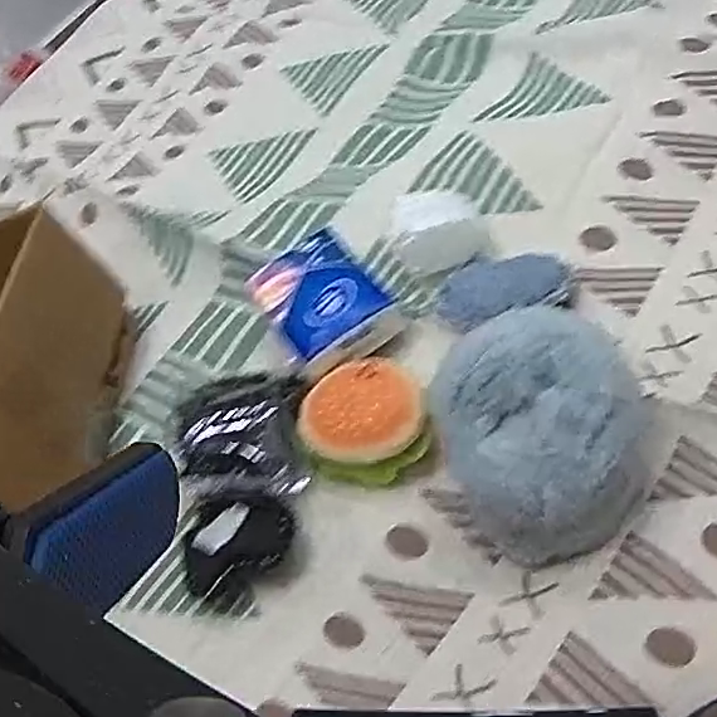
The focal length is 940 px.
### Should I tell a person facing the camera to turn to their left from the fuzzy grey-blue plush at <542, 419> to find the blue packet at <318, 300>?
No

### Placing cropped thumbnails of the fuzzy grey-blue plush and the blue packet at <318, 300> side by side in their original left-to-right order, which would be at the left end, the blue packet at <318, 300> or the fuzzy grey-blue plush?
The blue packet

